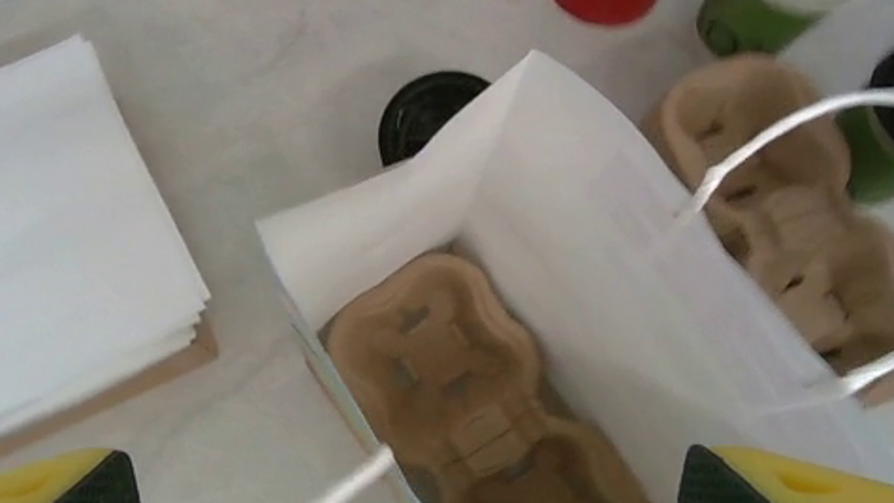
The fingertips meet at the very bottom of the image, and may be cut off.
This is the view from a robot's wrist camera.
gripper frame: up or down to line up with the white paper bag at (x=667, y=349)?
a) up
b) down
b
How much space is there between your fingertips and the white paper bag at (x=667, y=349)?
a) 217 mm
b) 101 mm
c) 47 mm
a
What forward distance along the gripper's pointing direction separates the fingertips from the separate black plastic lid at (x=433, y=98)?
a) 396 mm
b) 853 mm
a
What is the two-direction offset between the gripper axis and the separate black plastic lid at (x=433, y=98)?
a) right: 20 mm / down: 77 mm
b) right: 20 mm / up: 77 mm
a
